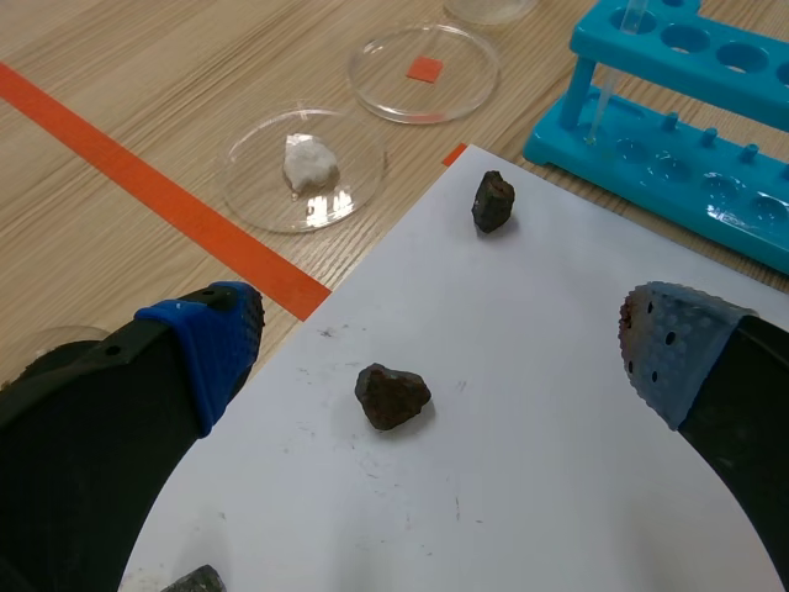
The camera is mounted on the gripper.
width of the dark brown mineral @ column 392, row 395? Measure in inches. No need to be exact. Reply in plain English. To grasp the dark brown mineral @ column 392, row 395, the gripper must open about 1 inch.
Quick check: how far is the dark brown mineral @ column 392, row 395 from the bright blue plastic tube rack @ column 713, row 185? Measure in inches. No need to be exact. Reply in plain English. The actual distance between the dark brown mineral @ column 392, row 395 and the bright blue plastic tube rack @ column 713, row 185 is close to 7 inches.
